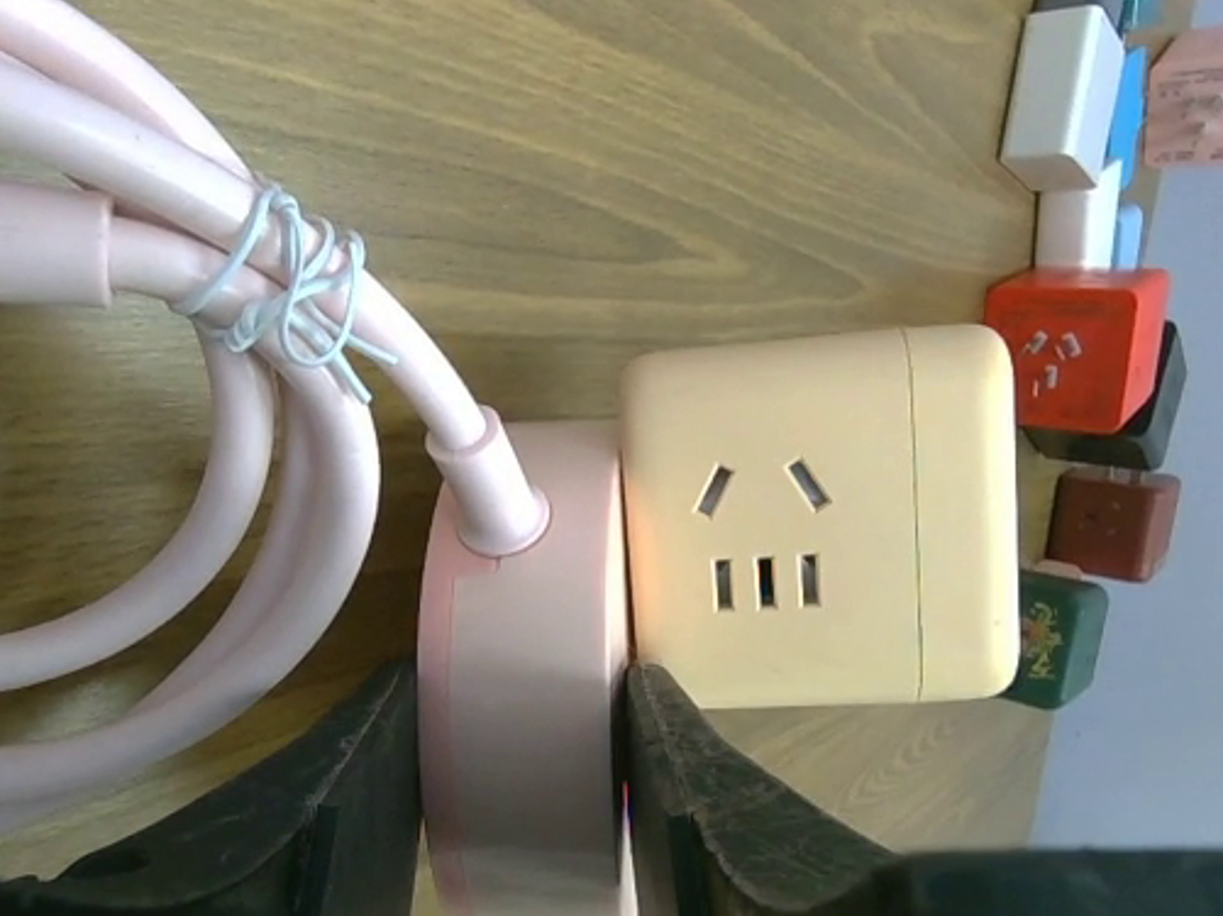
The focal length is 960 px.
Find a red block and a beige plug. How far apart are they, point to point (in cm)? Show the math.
Red block: pixel (1111, 523), depth ~ 55.3 cm
Beige plug: pixel (826, 482), depth ~ 14.3 cm
Offset in the image plane ~ 28.1 cm
Depth offset = 55.3 - 14.3 = 41.0 cm
Distance = sqrt(offset in the image plane**2 + depth offset**2) = sqrt(28.1**2 + 41.0**2) = 49.7 cm
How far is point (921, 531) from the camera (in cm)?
14.2
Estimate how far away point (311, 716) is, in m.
0.182
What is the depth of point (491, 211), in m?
0.190
